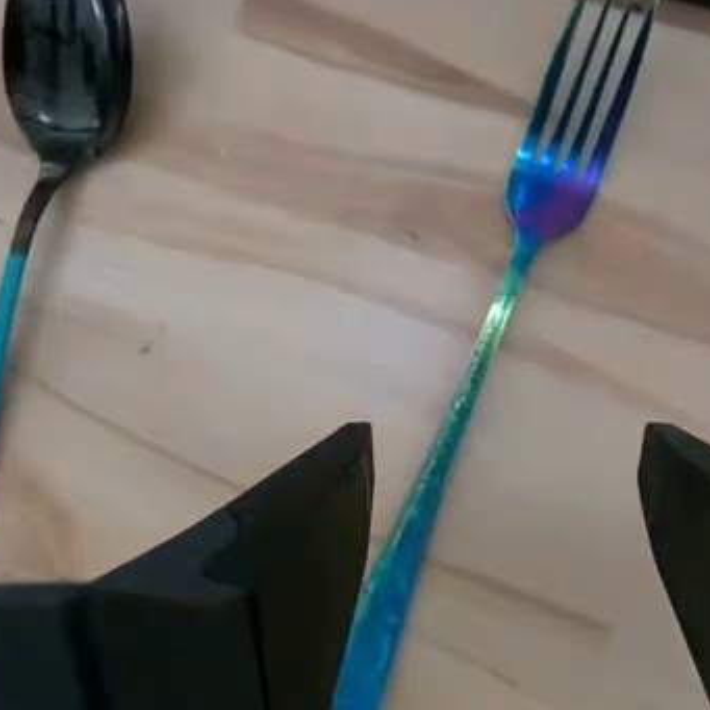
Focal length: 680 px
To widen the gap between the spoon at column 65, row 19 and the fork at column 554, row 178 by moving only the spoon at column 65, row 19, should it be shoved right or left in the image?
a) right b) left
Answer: b)
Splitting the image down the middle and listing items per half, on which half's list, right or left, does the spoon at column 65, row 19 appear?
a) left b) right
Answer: a)
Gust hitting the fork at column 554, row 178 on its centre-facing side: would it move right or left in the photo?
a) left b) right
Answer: b)
